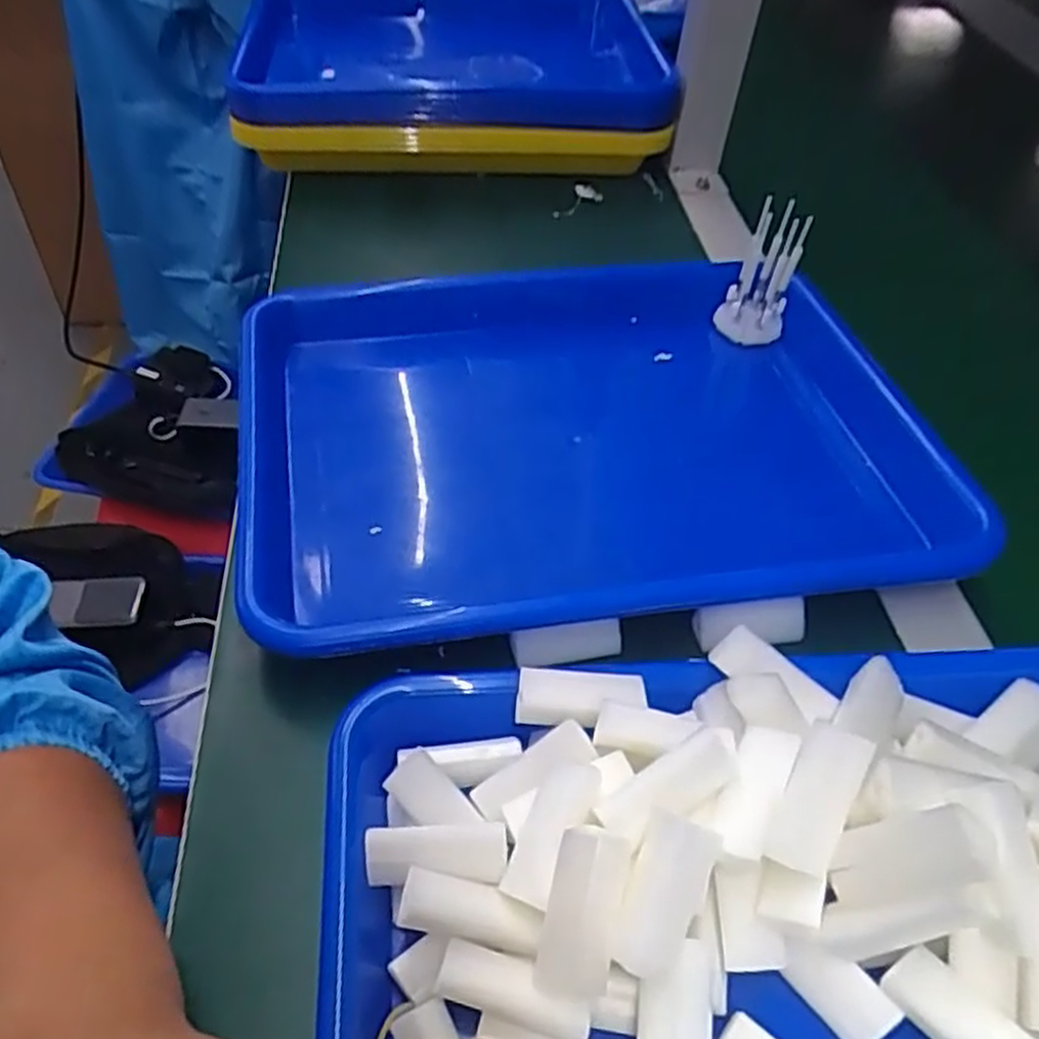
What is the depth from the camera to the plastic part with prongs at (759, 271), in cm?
46.2
